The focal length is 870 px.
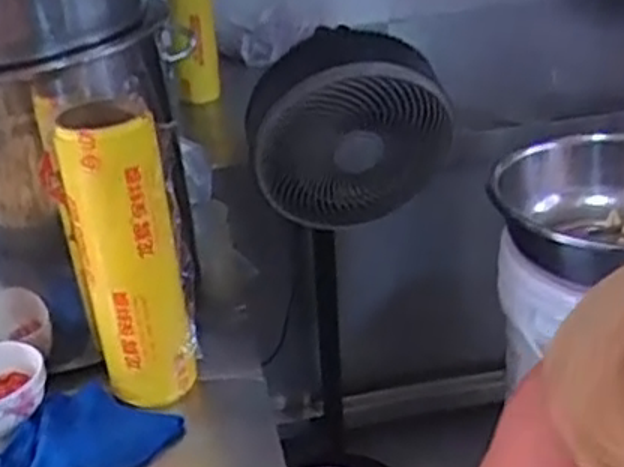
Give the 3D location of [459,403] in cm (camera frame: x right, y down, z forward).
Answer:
(35.0, 40.1, 205.4)

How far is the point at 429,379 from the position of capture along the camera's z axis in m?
2.015

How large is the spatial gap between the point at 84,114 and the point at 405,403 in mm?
1364

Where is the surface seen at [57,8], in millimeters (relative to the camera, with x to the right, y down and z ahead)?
(-261, -231, 904)

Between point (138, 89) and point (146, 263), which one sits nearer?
point (146, 263)

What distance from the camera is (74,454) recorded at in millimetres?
855

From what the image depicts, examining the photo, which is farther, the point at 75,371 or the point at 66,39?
the point at 75,371

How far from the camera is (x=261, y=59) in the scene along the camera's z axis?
7.291 ft

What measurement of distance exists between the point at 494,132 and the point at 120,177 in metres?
0.949

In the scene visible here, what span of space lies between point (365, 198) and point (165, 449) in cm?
56.4

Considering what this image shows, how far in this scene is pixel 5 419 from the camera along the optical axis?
899mm

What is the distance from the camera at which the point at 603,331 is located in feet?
1.173

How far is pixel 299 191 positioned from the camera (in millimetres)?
1300

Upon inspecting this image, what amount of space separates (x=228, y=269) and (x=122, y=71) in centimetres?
53.4

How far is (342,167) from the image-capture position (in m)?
1.267

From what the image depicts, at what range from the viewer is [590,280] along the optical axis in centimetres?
111.3

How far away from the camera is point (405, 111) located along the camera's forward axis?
3.946ft

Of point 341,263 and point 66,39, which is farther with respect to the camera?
point 341,263

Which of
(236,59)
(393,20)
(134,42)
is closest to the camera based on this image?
(134,42)

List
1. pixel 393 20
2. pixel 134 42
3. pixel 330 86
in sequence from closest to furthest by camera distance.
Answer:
pixel 134 42
pixel 330 86
pixel 393 20

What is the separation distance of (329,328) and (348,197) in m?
0.494

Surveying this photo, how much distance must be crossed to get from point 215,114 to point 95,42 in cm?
104.2

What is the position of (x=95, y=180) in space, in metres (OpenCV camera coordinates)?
(-0.201, -0.049, 0.813)
